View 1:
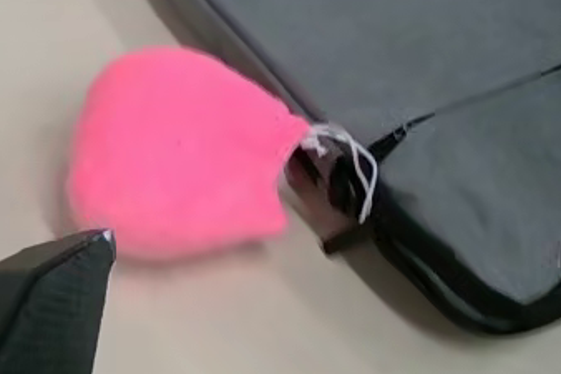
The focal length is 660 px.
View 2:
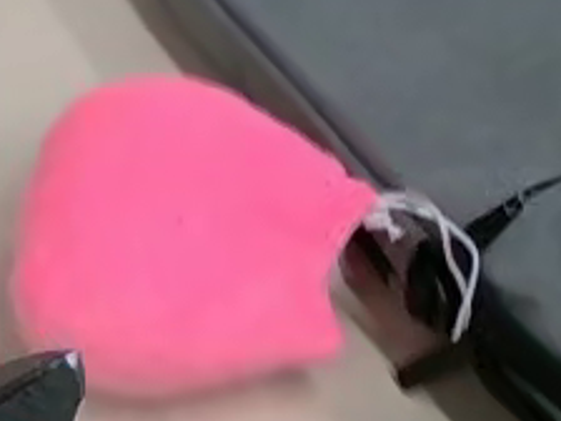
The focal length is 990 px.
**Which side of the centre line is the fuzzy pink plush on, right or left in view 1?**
left

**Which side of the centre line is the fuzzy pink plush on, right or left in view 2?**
left

